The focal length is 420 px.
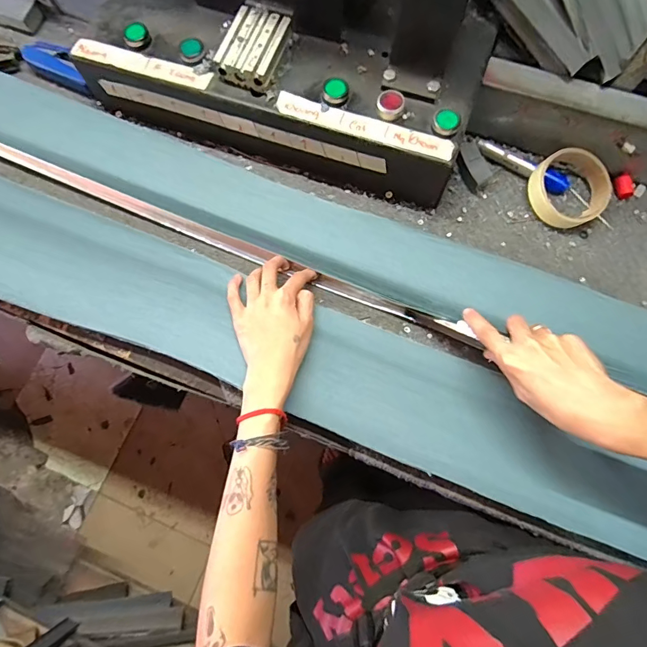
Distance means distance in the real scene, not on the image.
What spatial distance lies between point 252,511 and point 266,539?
2.5 cm

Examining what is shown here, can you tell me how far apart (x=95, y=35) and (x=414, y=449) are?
600 millimetres

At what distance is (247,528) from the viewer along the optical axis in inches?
13.41

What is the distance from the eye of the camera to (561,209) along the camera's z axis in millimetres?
499

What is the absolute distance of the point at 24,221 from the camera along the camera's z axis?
0.497 m

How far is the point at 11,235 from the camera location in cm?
49.2

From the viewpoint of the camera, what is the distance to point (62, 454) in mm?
1446

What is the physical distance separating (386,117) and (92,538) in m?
1.485

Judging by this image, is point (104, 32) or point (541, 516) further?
point (104, 32)

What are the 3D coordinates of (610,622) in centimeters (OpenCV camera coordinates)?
(13.6, 14.1, 19.6)

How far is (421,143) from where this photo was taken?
0.431 m

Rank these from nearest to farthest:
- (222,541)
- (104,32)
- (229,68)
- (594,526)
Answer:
(222,541) < (594,526) < (229,68) < (104,32)

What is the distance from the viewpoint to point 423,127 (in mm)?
441

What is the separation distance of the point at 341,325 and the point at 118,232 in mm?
281

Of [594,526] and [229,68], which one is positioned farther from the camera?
[229,68]

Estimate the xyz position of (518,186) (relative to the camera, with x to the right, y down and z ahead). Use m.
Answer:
(0.239, -0.168, 0.507)

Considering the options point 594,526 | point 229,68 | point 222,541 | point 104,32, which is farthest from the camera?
point 104,32

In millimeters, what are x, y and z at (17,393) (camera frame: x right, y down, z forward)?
(-1117, 256, 1531)

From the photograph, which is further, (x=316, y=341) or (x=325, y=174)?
(x=325, y=174)

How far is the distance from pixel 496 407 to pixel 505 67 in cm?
37.4

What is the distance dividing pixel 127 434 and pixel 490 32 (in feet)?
4.937

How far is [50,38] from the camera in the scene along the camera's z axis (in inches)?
23.38

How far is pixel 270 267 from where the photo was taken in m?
0.441
